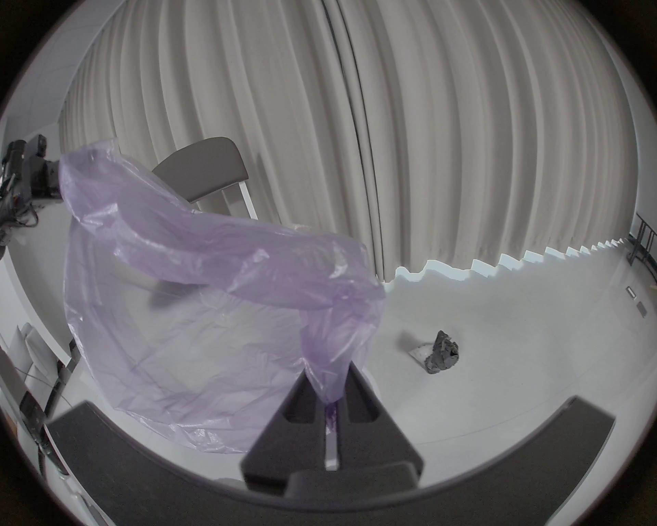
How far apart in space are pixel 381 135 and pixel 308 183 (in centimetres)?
33.1

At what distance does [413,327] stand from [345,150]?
2.309 feet

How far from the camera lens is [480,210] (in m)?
0.576

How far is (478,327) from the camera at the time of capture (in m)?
0.518

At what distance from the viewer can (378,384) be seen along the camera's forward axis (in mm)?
473

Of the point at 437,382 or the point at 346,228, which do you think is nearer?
the point at 437,382

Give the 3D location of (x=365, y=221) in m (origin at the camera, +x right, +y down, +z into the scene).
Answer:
(0.150, -0.166, 0.691)

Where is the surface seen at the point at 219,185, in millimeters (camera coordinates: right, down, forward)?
(-416, -297, 575)

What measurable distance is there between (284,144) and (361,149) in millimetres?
294

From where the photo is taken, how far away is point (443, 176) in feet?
1.951

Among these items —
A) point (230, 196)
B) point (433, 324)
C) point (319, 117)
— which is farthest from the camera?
point (230, 196)

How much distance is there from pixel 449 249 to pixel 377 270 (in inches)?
14.85

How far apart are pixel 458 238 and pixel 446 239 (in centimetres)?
5.7

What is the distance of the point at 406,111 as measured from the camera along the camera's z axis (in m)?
0.472

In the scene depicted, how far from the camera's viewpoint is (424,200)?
631 mm

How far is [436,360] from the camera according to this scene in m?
0.408

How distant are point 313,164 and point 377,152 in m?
0.236

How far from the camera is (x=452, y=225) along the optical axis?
2.260 feet

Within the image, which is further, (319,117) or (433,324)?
(433,324)

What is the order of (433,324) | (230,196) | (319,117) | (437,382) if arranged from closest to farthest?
(437,382), (319,117), (433,324), (230,196)

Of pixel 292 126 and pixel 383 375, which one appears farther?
pixel 292 126

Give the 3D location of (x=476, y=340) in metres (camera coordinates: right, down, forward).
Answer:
(0.525, 0.275, 0.482)

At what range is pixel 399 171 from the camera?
0.634 metres
